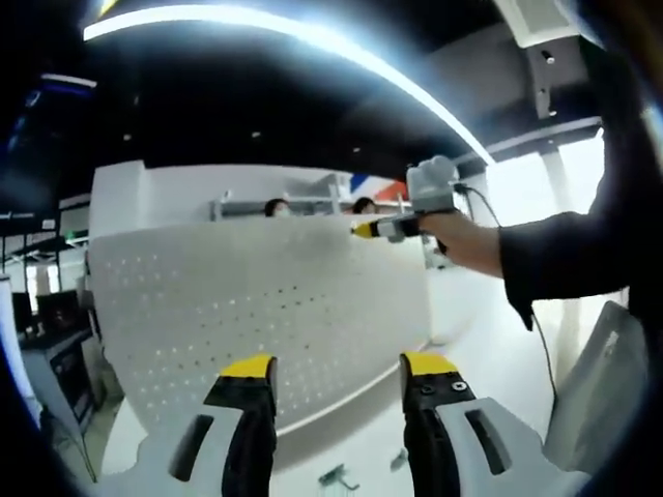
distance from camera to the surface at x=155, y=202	1.97 metres
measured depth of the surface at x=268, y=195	2.92 metres
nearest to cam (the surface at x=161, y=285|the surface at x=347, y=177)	the surface at x=161, y=285
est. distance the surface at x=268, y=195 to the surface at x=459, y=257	2.99 metres
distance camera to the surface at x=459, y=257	0.26 metres
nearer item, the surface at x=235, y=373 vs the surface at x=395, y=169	the surface at x=235, y=373
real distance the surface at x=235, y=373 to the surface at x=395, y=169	4.66 metres
